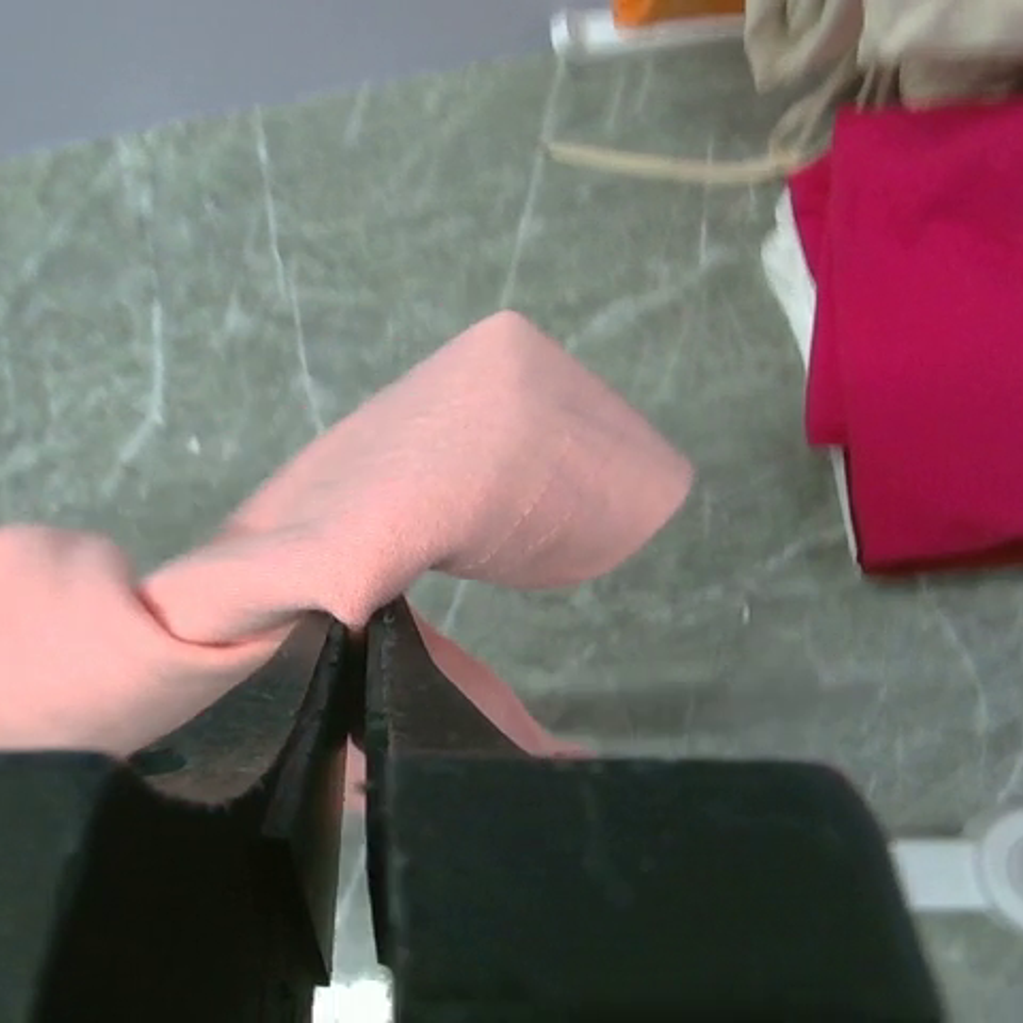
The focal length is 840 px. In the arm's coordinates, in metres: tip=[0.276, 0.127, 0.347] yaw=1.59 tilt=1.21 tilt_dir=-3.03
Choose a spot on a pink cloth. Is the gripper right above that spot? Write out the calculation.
Pink cloth: pixel (442, 493)
Where the gripper would land: (361, 611)
Error right in the image ≈ 0.015 m
Error up in the image ≈ 0.020 m
Image right, in the arm's axes = (cos(yaw), sin(yaw)) = (cos(1.59), sin(1.59)) = (-0.019, 1.000)
Image up, in the arm's axes = (-sin(yaw), cos(yaw)) = (-1.000, -0.019)
Move = error right × image right + error up × image up = 0.015 × (-0.019, 1.000) + 0.020 × (-1.000, -0.019) = (-0.020, 0.015) m
Goal = tip + move = (0.276, 0.127) + (-0.020, 0.015) = (0.256, 0.142) m
Distance to move = √((-0.020)² + 0.015²) = 0.025 m
Lined up (within 0.02 m)? 0.025 ≥ 0.02, so no
